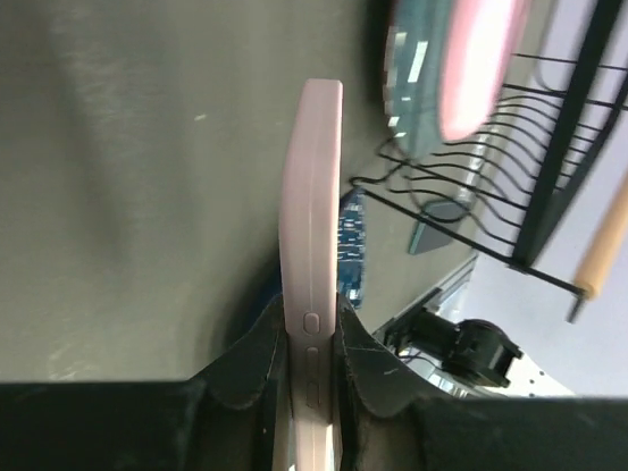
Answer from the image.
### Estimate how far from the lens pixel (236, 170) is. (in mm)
Roughly 264 mm.

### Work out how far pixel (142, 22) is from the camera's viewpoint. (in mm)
The camera is 185 mm from pixel (142, 22).

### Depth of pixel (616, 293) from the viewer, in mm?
Estimated at 788 mm.

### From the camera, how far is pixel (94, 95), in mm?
Somewhere near 180 mm.

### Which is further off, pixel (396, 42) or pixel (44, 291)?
That's pixel (396, 42).

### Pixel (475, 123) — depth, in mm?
Maybe 381 mm.

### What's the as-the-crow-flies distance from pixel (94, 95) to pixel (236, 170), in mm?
Estimated: 96 mm.

